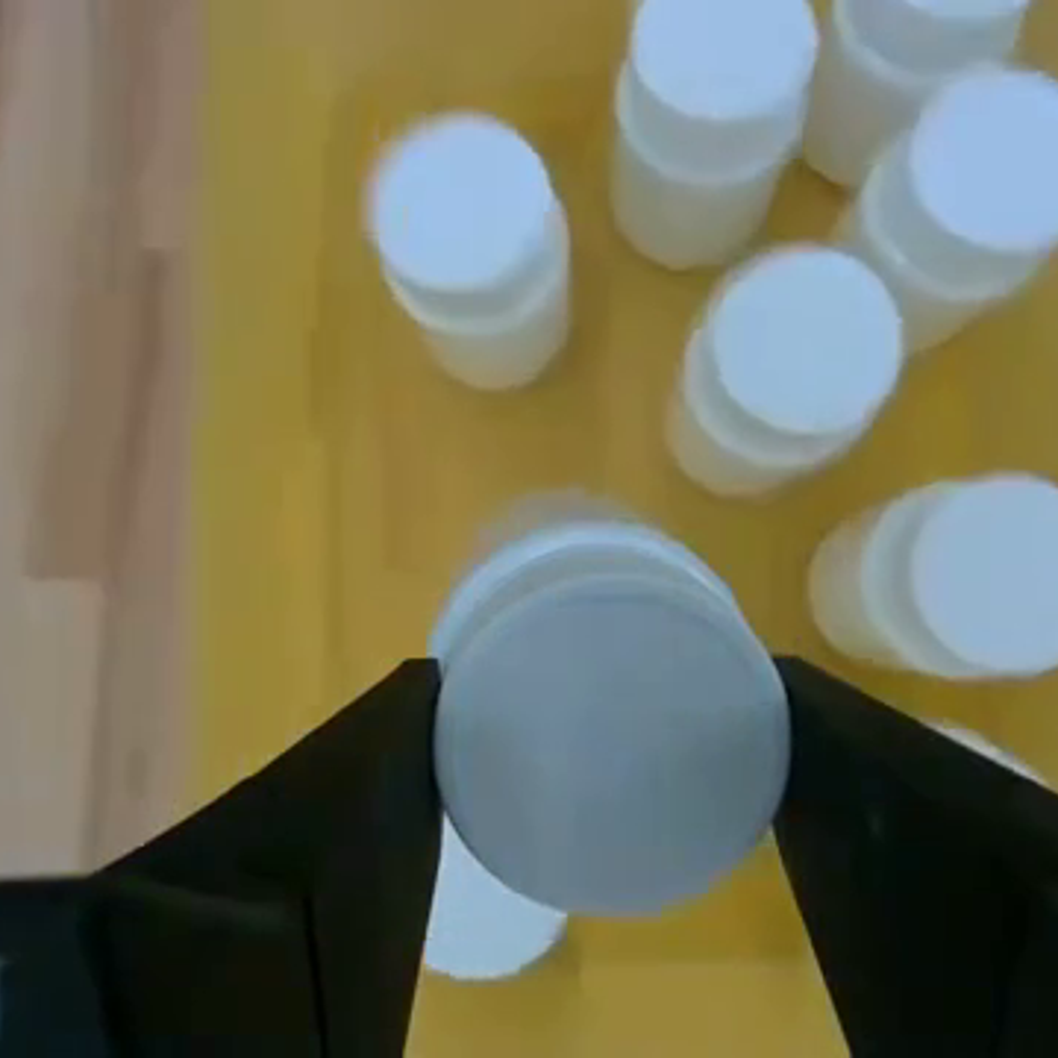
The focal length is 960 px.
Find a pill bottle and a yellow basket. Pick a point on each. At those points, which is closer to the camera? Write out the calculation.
Pill bottle: at (606, 733), depth ~ 9.3 cm
Yellow basket: at (286, 442), depth ~ 25.4 cm
Comparison: 9.3 < 25.4
Closer to the camera: pill bottle
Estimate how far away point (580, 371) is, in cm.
25.0
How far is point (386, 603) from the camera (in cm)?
24.8
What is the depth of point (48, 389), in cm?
26.0
